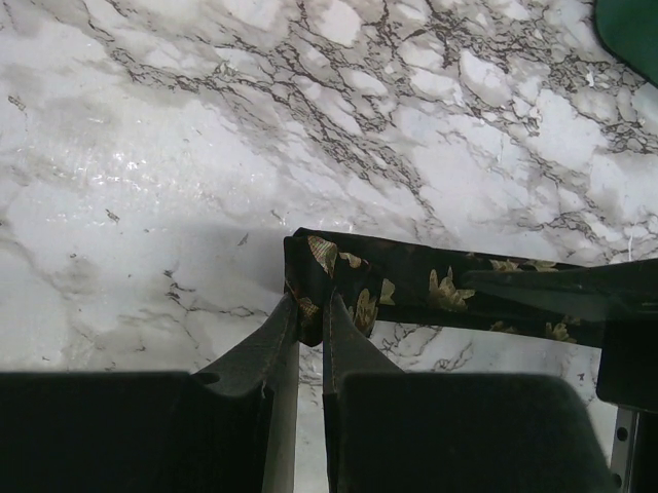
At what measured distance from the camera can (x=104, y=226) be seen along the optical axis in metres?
0.168

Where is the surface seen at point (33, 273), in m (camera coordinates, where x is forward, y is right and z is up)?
(0.161, -0.120, -0.009)

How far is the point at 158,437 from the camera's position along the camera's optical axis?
0.103 feet

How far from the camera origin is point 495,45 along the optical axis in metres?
0.230

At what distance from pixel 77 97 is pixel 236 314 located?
11.3 cm

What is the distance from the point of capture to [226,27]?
180 millimetres

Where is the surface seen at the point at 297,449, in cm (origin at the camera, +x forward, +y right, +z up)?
(10.2, -0.9, -5.0)

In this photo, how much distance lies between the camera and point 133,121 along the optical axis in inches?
6.68

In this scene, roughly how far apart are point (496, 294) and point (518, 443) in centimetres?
17.2

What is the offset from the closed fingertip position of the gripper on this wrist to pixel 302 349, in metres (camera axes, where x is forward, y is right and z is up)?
(-0.032, -0.002, -0.010)

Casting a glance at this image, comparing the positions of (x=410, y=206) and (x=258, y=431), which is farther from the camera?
(x=410, y=206)

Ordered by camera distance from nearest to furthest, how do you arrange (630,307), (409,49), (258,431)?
(258,431) → (630,307) → (409,49)

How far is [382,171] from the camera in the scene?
210 millimetres

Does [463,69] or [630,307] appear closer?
[630,307]

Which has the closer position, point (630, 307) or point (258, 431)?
point (258, 431)

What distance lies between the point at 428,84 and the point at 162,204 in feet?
0.491

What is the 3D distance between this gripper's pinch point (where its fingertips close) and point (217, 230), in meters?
0.064

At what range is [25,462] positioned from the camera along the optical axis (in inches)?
1.18

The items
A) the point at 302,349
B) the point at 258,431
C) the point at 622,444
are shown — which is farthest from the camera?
the point at 622,444

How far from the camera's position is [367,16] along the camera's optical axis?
0.202 metres

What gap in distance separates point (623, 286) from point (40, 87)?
23.8cm

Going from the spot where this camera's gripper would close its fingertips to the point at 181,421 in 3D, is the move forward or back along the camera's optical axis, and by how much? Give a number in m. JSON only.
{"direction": "back", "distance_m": 0.114}

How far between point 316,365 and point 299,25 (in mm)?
171

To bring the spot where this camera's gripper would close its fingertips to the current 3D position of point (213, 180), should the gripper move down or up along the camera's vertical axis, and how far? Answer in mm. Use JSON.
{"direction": "up", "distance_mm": 51}

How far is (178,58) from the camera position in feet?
0.571

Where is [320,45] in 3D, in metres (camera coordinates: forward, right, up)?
(0.195, -0.006, 0.100)

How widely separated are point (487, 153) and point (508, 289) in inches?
3.63
